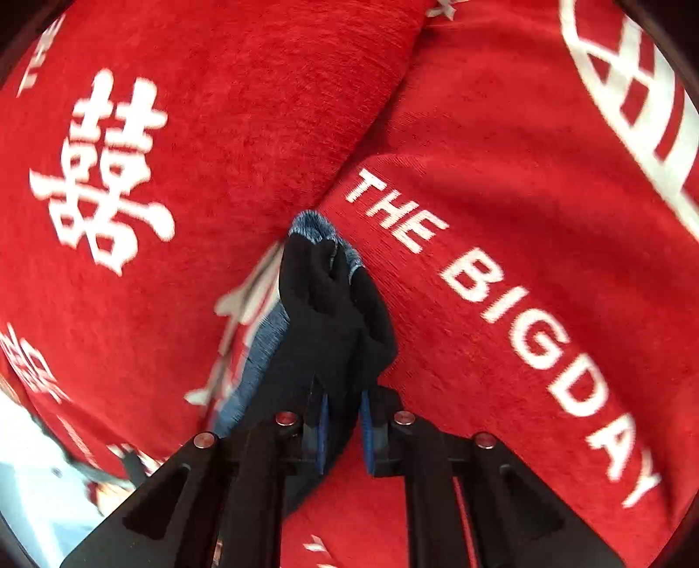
How far back from the lens is the blanket near 503,210?
a) 30.0 cm
b) 14.6 cm
c) 61.9 cm
d) 127.5 cm
b) 14.6 cm
For the point at 220,214 and the point at 192,168, how much farther from the camera is the first?
a) 5.2 cm
b) 8.6 cm
c) 3.1 cm
d) 14.3 cm
c) 3.1 cm
Give me the range from the camera to the point at 162,290.
a) 24.6 cm
b) 49.6 cm
a) 24.6 cm
I'd like the distance from the camera to the point at 375,164.
a) 22.6 cm
b) 234.3 cm
c) 49.3 cm
d) 107.5 cm
a) 22.6 cm
